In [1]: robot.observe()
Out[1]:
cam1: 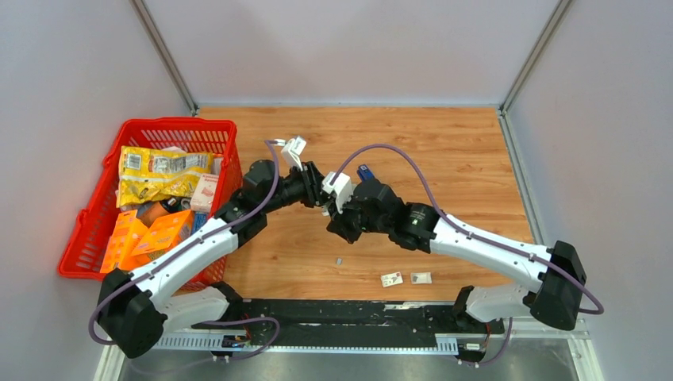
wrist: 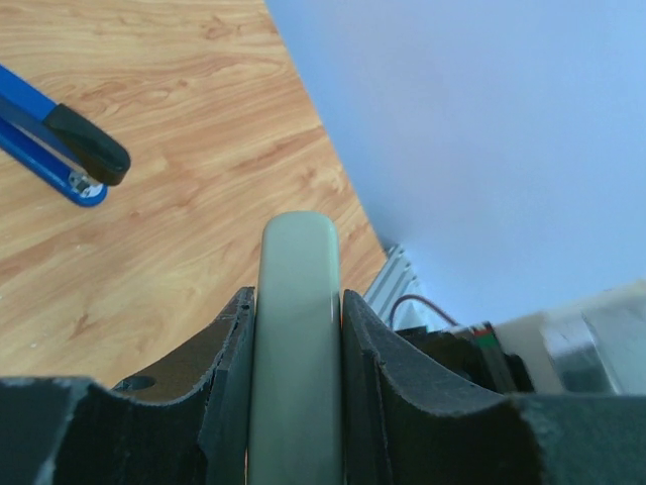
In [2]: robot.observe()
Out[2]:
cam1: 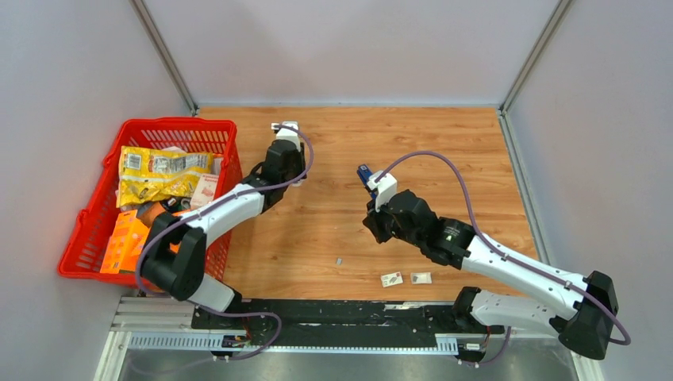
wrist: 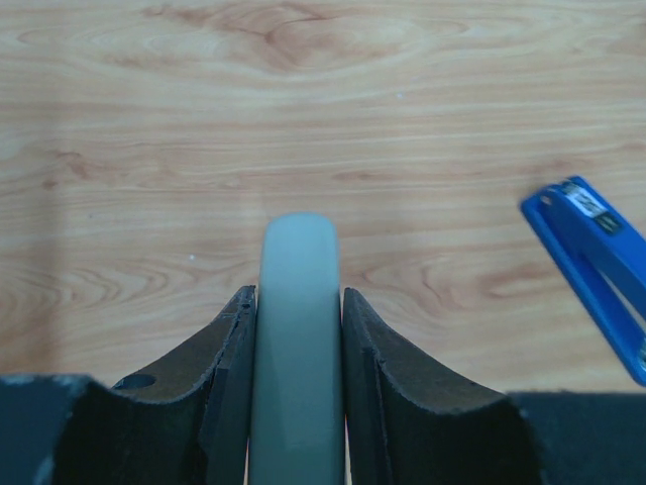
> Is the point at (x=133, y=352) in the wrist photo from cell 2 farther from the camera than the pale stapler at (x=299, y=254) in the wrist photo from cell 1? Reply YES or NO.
YES
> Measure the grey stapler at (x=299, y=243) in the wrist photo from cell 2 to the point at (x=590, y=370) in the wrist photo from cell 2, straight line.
0.257 m
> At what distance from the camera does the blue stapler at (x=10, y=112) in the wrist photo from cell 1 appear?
0.297 m
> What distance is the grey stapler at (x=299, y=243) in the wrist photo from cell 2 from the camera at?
0.140 m
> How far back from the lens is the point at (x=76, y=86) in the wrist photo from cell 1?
0.378 m
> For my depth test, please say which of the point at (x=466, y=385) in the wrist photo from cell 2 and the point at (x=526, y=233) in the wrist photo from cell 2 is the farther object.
the point at (x=526, y=233) in the wrist photo from cell 2
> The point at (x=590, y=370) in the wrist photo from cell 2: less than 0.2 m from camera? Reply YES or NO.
NO
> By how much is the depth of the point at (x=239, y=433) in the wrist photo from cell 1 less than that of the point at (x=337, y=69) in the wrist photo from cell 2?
0.208 m
